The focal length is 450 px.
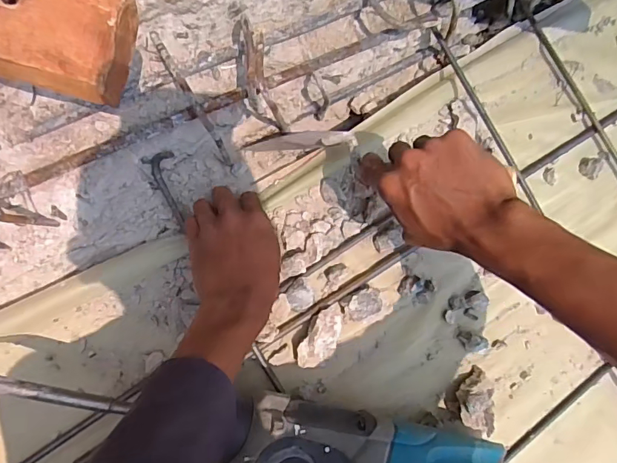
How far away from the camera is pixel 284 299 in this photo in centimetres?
44.1

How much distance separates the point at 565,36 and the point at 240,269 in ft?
1.56

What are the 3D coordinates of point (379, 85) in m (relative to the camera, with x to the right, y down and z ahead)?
(0.083, -0.171, 0.525)

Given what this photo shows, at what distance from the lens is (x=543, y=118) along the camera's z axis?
520mm

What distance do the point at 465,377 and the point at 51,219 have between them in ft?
1.38

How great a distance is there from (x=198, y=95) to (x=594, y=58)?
1.530ft

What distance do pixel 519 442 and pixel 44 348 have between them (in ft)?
1.58

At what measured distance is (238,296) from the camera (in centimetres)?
34.4

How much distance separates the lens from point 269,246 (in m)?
0.38

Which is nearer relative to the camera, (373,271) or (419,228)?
(419,228)

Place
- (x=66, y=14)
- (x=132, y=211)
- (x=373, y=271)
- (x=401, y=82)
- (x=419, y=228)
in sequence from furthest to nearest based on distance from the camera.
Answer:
(x=401, y=82) > (x=373, y=271) > (x=132, y=211) > (x=419, y=228) > (x=66, y=14)

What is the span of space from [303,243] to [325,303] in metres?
0.06

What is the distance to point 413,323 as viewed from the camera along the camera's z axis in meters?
0.47

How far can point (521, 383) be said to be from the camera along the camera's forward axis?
48.1cm

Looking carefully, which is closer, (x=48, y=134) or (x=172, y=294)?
(x=48, y=134)

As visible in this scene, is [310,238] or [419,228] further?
[310,238]

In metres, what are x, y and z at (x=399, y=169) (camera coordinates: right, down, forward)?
(0.068, -0.046, 0.337)

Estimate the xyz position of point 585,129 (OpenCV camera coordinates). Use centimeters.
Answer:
(32.1, -11.8, 52.0)

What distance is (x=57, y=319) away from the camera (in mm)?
411

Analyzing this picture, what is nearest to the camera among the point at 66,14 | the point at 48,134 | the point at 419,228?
the point at 66,14

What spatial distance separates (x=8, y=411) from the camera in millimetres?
395

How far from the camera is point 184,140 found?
1.384ft

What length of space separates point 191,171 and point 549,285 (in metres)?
0.34
